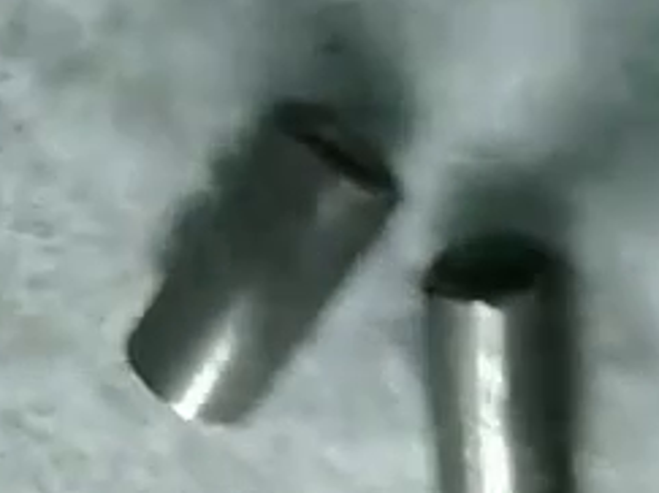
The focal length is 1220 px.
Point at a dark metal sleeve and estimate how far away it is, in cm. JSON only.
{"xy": [302, 207], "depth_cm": 13.0}
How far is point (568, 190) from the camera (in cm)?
14.4
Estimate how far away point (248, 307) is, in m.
0.14
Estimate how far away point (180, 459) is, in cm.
15.9
